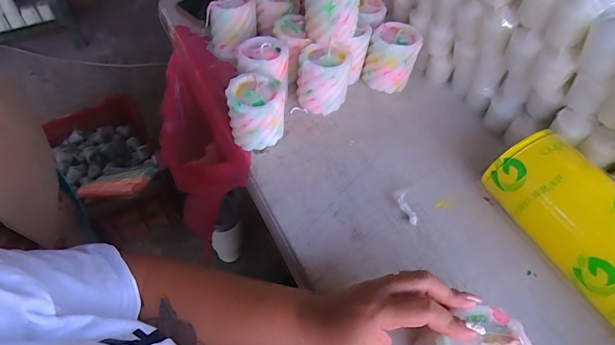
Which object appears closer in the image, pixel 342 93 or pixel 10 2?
pixel 342 93

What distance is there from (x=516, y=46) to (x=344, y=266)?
320 millimetres

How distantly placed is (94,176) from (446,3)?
3.191 ft

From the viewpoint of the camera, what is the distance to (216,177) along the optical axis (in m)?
0.53

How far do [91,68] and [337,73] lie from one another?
66.46 inches

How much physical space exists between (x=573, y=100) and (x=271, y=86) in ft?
1.10

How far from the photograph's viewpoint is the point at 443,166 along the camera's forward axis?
0.49m

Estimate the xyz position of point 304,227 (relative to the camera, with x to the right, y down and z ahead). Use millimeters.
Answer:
(-4, 62, 416)

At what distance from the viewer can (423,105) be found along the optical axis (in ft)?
1.84

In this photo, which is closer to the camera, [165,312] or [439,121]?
[165,312]

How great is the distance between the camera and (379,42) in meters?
0.53

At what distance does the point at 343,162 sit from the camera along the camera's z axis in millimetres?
478

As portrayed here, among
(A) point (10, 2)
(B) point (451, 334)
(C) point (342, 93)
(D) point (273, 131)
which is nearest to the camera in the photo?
(B) point (451, 334)

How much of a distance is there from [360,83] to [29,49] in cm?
187.4

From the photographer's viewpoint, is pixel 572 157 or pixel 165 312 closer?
pixel 165 312

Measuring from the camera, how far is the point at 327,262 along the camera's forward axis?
0.39m

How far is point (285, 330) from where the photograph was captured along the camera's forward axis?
12.23 inches

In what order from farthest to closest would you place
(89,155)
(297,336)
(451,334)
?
1. (89,155)
2. (297,336)
3. (451,334)

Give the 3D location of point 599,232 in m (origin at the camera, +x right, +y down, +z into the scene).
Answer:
(0.264, 0.056, 0.358)

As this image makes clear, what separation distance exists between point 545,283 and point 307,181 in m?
0.28

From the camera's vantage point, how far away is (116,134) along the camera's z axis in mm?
1167

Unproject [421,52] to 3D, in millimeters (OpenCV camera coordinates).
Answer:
(164, -173, 570)

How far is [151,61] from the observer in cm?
173.7
